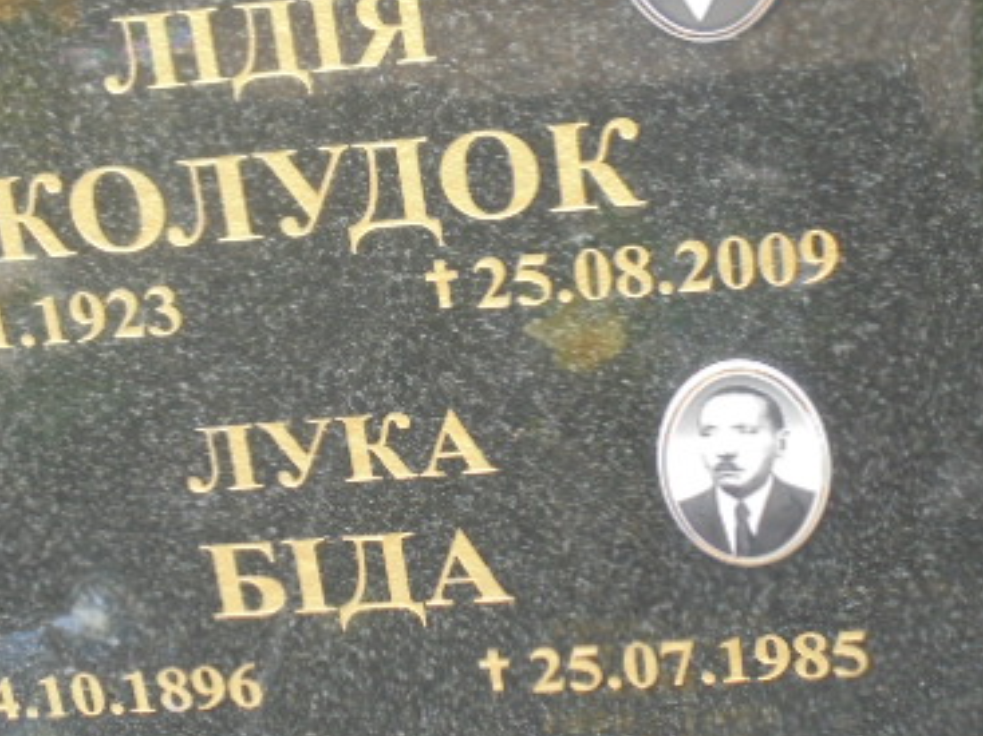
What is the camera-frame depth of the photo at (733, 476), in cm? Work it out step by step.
Edge pixels: (744, 361), (744, 567)
Real size across the line of sight: about 10.7 cm
Size in pixels = 567 - 361 = 206 px
Focal length: about 2130 px
Distance = focal length * real size / size in pixels = 2130 * 10.7 / 206 = 110.6 cm
